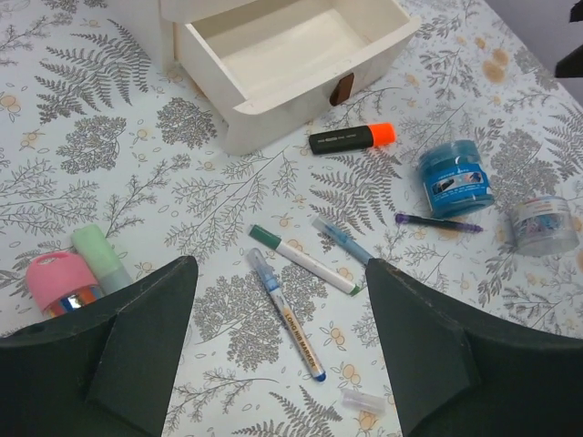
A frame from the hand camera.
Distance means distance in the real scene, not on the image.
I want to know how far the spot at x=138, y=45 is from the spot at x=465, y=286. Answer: 45.2 cm.
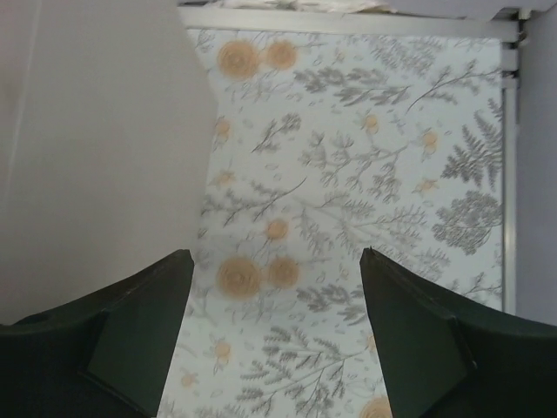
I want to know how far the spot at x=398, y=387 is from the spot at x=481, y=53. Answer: 34.3 cm.
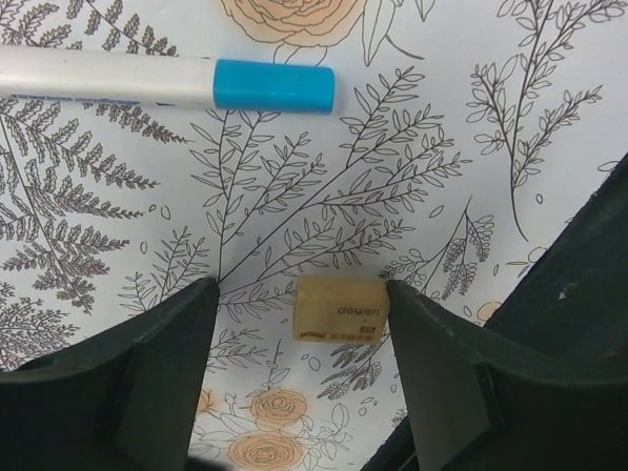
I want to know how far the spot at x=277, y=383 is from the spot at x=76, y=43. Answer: 14.6 cm.
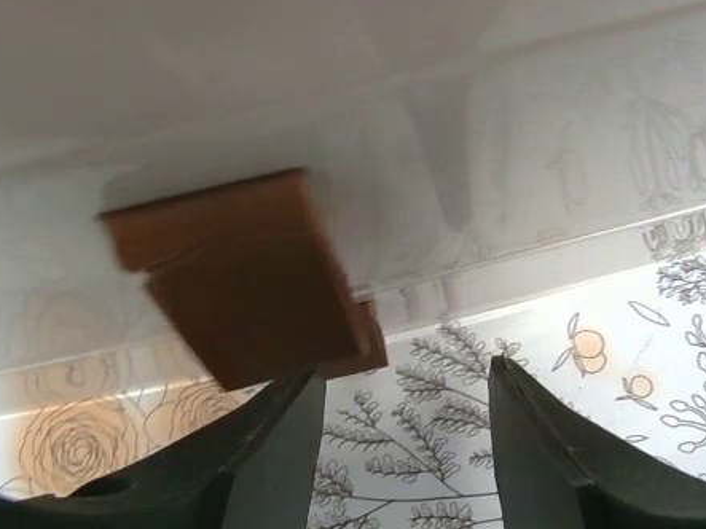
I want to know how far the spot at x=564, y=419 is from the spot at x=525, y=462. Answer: 1.0 cm.
